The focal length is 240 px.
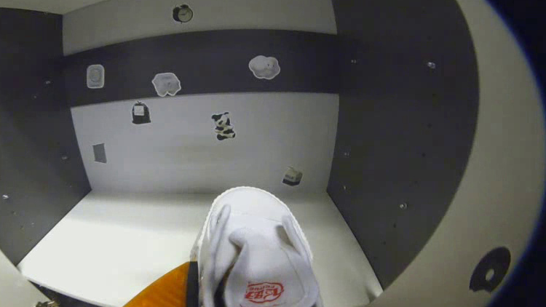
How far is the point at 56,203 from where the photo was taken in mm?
259

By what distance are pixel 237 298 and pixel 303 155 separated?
1.158 feet

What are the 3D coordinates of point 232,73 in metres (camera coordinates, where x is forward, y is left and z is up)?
(0.356, 0.059, 0.148)

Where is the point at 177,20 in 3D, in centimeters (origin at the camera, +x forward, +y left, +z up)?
(30.4, 13.7, 25.4)

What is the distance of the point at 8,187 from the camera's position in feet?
0.50

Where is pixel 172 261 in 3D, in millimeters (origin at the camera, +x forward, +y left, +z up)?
(251, 119, -160)

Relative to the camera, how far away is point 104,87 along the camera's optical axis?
316mm

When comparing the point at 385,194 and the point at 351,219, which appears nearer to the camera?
the point at 385,194

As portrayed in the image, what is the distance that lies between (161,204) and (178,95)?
22.2 cm

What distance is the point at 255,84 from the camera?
1.214ft

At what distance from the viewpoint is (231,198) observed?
17.4 centimetres

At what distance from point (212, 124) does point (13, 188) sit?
34.3cm

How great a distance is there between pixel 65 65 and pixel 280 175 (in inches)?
19.01

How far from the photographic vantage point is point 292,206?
405 millimetres

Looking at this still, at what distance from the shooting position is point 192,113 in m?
0.37

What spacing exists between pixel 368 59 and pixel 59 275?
0.52m

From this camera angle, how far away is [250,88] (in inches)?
14.60

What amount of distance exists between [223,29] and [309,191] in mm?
368

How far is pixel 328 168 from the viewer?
448 mm

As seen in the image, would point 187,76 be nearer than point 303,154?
Yes
